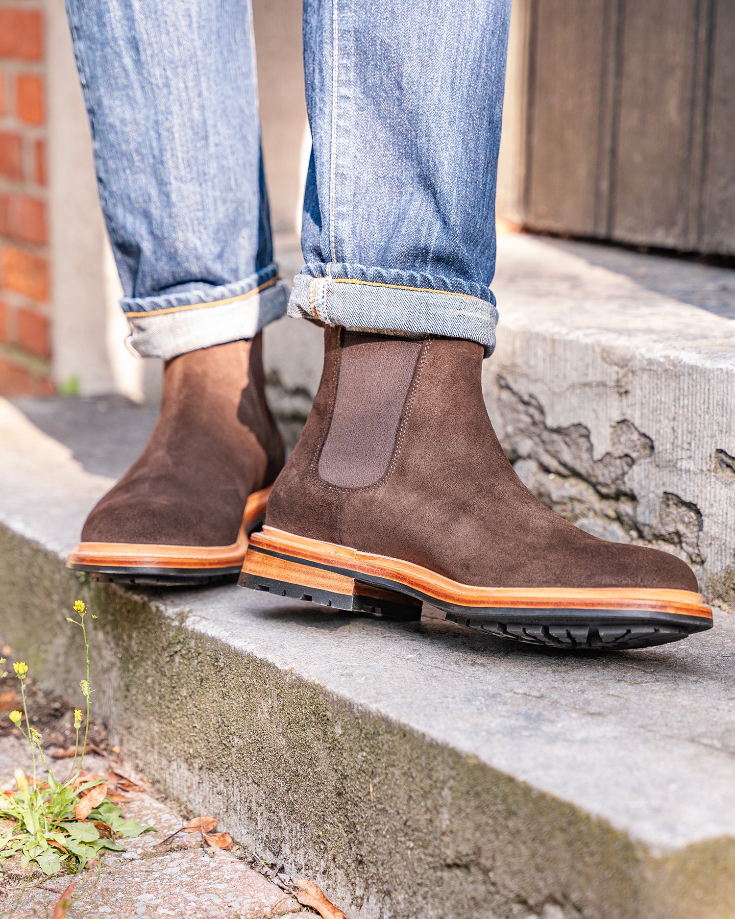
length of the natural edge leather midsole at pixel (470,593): 29.0cm
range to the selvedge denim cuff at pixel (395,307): 95.7cm
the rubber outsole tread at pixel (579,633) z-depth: 91.1cm
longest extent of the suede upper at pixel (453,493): 26.9cm
